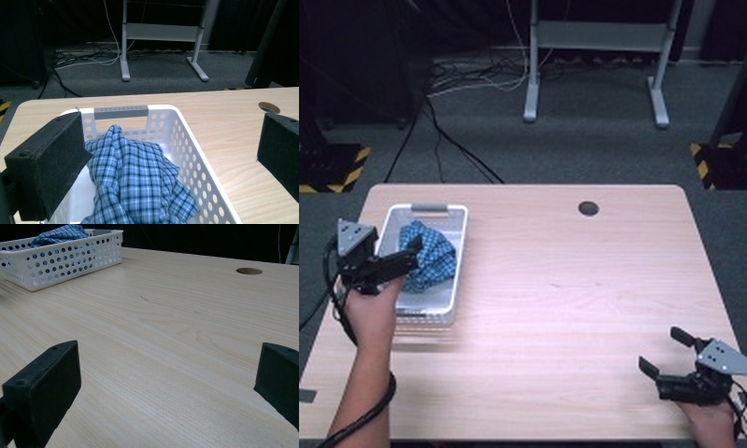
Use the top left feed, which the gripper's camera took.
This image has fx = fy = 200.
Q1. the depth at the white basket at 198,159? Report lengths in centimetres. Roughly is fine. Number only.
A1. 25

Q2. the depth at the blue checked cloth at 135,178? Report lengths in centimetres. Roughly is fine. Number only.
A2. 19

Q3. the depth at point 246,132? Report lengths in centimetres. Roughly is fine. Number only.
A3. 40

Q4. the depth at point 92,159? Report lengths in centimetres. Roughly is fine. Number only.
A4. 22

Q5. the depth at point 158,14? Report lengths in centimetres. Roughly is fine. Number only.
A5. 201

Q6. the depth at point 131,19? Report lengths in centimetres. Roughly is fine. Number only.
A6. 200

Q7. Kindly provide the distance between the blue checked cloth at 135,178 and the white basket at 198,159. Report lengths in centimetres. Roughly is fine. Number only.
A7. 9

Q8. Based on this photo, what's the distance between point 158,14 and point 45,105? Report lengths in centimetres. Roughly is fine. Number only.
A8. 189

